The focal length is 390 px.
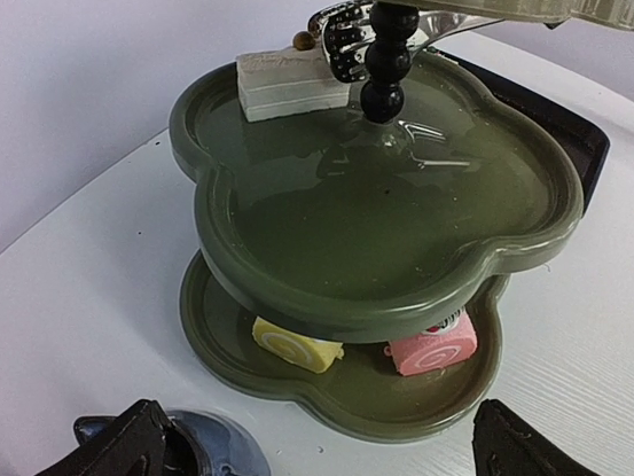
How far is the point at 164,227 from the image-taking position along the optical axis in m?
0.358

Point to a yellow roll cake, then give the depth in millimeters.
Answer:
(296, 346), 246 millimeters

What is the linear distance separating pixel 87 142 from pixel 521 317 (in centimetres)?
48.0

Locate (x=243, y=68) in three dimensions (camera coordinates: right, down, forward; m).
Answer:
(-0.045, -0.103, 0.222)

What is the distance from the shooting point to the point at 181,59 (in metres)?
0.447

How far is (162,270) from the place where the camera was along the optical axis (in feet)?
1.070

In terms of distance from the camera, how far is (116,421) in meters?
0.080

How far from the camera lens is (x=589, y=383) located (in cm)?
24.5

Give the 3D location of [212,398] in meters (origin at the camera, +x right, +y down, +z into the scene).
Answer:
(-0.073, 0.113, 0.255)

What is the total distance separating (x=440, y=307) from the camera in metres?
0.144

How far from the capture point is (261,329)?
0.837 ft

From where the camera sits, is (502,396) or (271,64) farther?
(502,396)

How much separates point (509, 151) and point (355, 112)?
98mm

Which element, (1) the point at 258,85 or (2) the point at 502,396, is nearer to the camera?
(1) the point at 258,85

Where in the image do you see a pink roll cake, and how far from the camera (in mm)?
[431, 349], 232 mm

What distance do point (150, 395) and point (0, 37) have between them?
347mm

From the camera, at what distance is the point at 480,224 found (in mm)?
177

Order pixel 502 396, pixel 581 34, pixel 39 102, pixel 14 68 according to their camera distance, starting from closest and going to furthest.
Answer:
pixel 502 396 < pixel 14 68 < pixel 39 102 < pixel 581 34

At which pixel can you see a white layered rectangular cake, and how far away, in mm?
[291, 82], 224 mm

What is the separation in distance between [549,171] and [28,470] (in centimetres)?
41.6

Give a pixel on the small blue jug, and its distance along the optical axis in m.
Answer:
[235, 473], 0.171 m

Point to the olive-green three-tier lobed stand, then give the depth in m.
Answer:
(380, 226), 0.176 m
